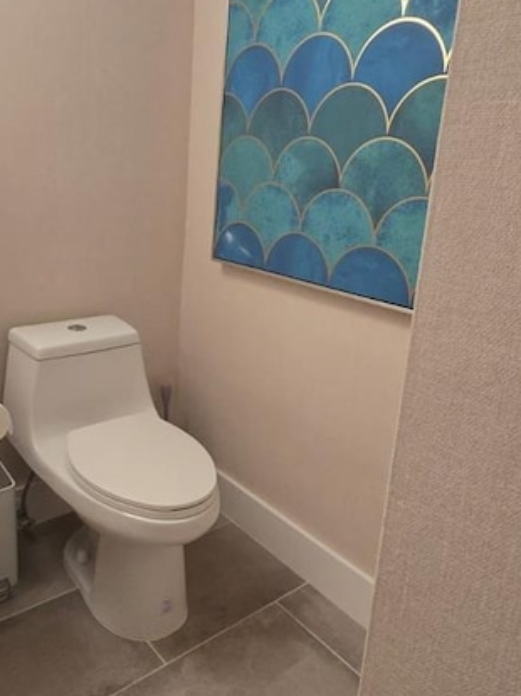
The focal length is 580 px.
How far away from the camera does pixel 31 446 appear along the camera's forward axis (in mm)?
1651

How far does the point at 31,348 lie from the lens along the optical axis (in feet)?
5.43

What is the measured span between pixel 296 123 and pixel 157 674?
4.99 ft

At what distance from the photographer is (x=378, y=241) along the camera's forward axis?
1.48 metres

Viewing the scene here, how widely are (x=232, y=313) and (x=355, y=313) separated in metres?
0.51

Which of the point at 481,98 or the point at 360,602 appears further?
the point at 360,602

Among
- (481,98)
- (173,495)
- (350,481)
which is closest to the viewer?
(481,98)

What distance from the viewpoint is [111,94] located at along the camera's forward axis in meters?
1.76

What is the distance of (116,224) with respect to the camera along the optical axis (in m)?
1.91

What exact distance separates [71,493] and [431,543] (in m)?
1.15

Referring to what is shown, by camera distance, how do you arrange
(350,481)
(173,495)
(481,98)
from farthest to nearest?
(350,481) > (173,495) > (481,98)

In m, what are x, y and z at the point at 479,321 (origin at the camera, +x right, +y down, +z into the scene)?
(0.18, -0.02, 0.48)

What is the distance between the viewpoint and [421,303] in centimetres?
52

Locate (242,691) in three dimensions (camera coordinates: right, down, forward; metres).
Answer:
(-0.05, 0.86, 1.50)

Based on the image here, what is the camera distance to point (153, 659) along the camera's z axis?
61.2 inches

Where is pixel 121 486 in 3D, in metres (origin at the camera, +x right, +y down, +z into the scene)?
(-0.35, 0.34, 1.42)

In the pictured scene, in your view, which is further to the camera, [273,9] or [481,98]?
[273,9]

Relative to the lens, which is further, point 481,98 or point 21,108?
point 21,108

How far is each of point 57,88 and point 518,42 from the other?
61.3 inches

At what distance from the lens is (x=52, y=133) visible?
5.48 feet

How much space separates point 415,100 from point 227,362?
3.48 ft

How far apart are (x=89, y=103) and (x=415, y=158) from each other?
3.31ft

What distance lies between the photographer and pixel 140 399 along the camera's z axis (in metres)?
1.89
